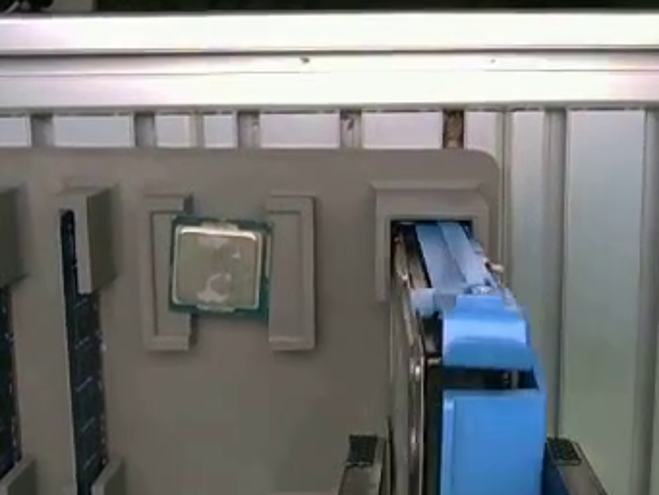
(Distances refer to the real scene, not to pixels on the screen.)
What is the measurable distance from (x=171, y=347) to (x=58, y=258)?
0.175ft

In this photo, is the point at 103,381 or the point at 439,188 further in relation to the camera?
the point at 103,381

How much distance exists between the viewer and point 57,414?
12.85 inches

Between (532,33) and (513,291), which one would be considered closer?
(532,33)

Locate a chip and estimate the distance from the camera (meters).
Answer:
[221,265], 0.294 meters

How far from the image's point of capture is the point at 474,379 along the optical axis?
153 millimetres

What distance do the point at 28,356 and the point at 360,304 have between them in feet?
0.437

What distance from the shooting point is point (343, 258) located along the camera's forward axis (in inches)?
11.85

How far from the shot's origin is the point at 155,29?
0.294m

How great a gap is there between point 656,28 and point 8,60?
0.821 feet

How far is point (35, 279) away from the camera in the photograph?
31.4cm

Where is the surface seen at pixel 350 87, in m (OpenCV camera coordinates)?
(0.008, -0.062, 0.294)

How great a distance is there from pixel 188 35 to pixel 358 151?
7.8 cm

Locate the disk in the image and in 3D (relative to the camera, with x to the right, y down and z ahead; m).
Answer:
(472, 378), at (0.029, 0.026, 0.153)

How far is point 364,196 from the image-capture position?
296mm

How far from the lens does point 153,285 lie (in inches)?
11.86

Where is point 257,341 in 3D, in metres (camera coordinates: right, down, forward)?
(-0.027, 0.036, 0.312)

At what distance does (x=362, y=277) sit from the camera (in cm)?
30.3

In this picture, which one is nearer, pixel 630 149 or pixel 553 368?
pixel 630 149

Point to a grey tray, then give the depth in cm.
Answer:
[221, 436], 32.5 cm
